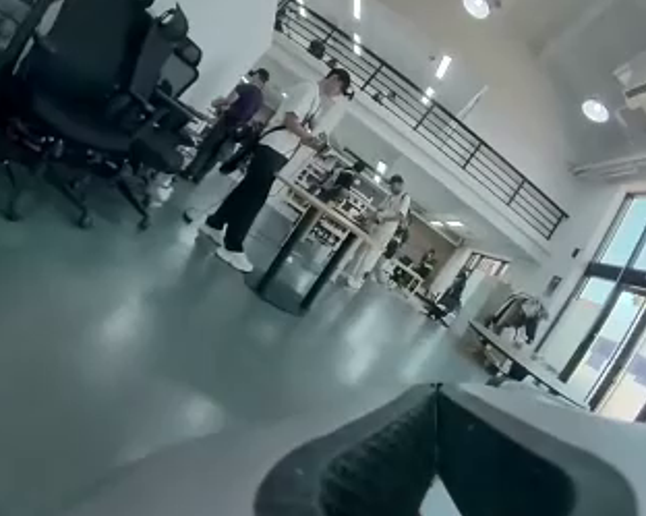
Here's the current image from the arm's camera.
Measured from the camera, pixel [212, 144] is 344.3 centimetres away.
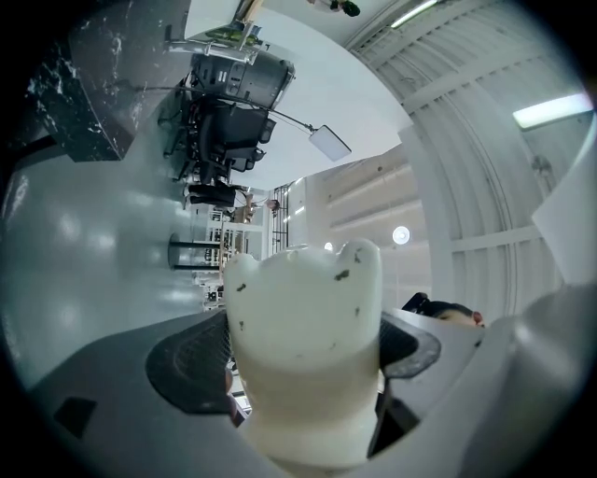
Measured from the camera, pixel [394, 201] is 474.9 centimetres away.
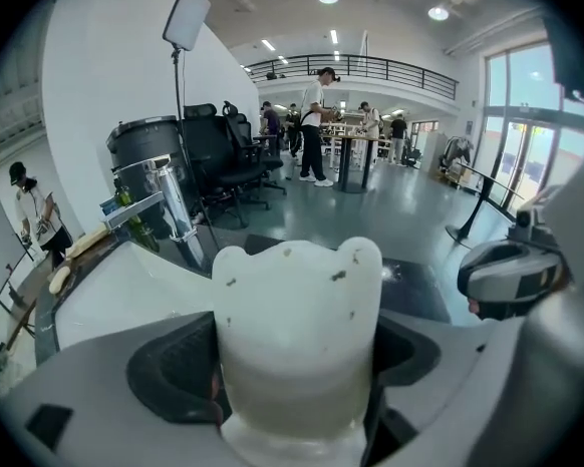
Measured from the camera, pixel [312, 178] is 240.7 centimetres away.
